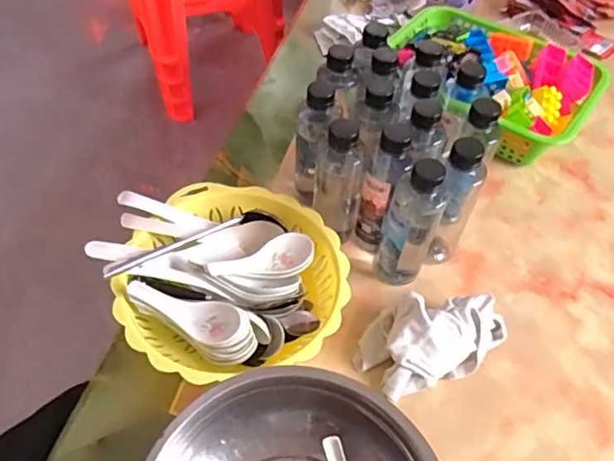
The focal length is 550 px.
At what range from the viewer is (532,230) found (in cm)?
73.7

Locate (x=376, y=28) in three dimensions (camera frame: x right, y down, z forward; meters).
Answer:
(0.087, -0.254, 0.699)

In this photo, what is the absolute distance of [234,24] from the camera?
78.35 inches

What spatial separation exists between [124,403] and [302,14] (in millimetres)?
793

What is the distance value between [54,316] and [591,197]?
1048 millimetres

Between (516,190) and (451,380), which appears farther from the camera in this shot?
(516,190)

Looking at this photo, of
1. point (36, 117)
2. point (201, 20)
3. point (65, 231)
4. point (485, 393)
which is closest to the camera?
point (485, 393)

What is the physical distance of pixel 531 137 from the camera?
2.436 ft

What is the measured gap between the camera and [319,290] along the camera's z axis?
625 millimetres

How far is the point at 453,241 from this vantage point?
2.324ft

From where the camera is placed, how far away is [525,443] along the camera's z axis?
560mm

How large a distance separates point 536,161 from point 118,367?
24.86 inches

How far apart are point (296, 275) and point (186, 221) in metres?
0.14

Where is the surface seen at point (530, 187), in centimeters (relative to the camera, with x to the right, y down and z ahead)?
(30.9, -5.9, 78.3)

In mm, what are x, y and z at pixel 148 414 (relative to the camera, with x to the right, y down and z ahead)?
(-162, 189, 552)

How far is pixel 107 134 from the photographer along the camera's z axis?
63.42 inches

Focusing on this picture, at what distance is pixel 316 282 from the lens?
629mm

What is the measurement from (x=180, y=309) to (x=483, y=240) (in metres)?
0.39

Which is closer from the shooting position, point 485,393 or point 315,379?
point 315,379

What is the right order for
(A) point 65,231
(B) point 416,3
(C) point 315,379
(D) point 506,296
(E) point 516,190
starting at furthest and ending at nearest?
(A) point 65,231 → (B) point 416,3 → (E) point 516,190 → (D) point 506,296 → (C) point 315,379

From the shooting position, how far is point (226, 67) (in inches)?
81.46

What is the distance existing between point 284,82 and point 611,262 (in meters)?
0.55

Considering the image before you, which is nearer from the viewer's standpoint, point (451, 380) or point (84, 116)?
point (451, 380)
